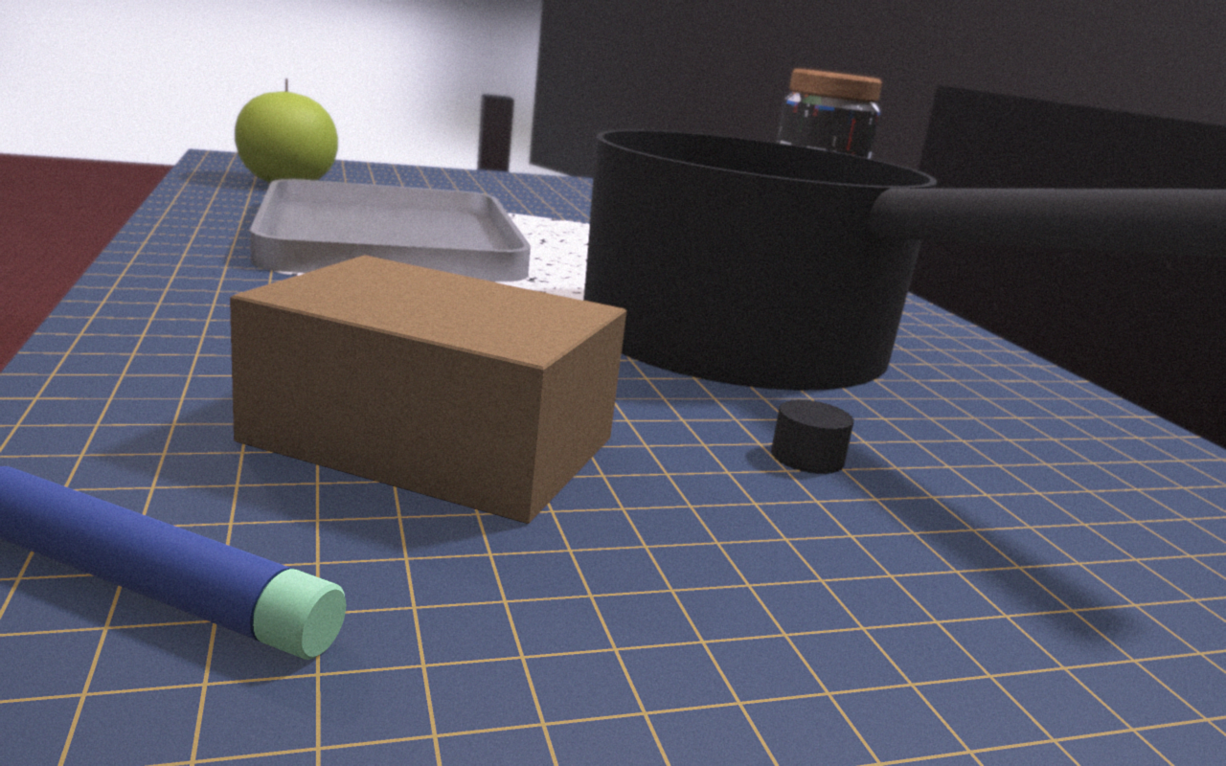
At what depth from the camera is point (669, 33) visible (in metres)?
4.900

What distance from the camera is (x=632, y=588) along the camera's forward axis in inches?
10.35

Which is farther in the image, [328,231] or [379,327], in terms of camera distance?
[328,231]

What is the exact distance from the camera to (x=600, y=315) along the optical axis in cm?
32.7

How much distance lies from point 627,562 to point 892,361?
0.269 meters

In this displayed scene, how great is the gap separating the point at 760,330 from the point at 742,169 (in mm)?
171

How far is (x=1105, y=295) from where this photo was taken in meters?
0.844

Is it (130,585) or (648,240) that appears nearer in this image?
(130,585)

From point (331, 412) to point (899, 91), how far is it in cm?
408.1

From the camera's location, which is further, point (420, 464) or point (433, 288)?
point (433, 288)

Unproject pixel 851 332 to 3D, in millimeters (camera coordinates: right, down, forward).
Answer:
(109, -23, 432)

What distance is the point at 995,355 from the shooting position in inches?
20.80

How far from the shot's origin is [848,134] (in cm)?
61.5

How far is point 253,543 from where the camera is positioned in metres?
0.262

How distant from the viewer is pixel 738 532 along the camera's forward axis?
30.0 cm

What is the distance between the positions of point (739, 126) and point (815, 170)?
14.046 ft

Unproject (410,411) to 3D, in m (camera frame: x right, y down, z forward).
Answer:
(-0.063, 0.009, 0.291)
